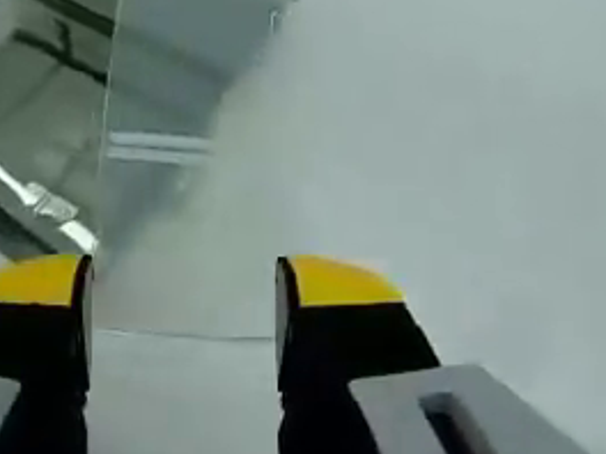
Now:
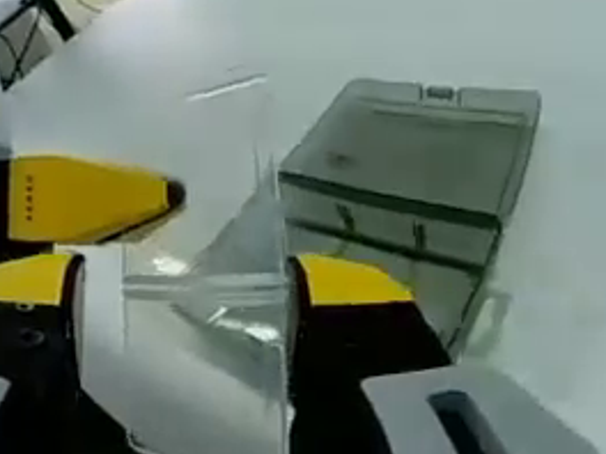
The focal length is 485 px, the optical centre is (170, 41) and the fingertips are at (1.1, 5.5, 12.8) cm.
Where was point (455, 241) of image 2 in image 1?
[172, 87]
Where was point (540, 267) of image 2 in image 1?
[257, 136]
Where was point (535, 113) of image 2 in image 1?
out of view
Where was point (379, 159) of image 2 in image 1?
out of view
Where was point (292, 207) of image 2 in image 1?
[13, 13]
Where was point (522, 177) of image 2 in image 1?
[262, 46]
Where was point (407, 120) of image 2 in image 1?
out of view
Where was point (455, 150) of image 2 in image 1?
out of view
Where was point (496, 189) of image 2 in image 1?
[231, 49]
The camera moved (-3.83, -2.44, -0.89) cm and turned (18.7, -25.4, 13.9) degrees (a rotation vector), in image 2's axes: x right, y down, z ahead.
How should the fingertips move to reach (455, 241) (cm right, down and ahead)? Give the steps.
In image 1: (172, 87)
Lens distortion: too large to triangulate
Depth ≈ 22.9 cm
Right of the camera ≈ 16.6 cm
Down from the camera ≈ 11.7 cm
Offset = (right, down, depth) - fingertips = (16.6, 11.7, 22.9) - (1.1, 5.5, 12.8) = (15.5, 6.2, 10.1) cm
Would closing now pinch that exact spot? no
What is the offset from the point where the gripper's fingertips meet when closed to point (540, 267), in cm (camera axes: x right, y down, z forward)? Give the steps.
In image 1: (257, 136)
Lens distortion: too large to triangulate
Depth ≈ 19.4 cm
Right of the camera ≈ 21.3 cm
Down from the camera ≈ 13.0 cm
Offset = (right, down, depth) - fingertips = (21.3, 13.0, 19.4) - (1.1, 5.5, 12.8) = (20.2, 7.5, 6.6) cm
Would closing now pinch that exact spot? no
